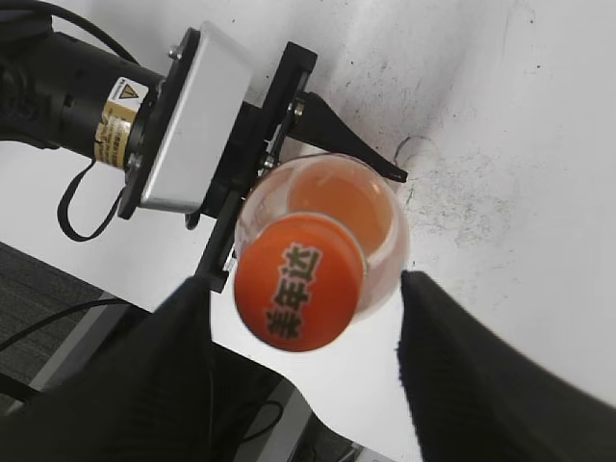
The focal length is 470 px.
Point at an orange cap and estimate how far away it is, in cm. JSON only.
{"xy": [300, 273], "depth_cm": 10.2}
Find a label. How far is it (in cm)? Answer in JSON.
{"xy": [127, 95], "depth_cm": 22.6}
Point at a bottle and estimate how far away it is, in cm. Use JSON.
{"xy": [321, 230], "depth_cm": 10.6}
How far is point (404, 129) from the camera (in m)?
0.321
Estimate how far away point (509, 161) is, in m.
0.315
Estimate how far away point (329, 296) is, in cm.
10.3
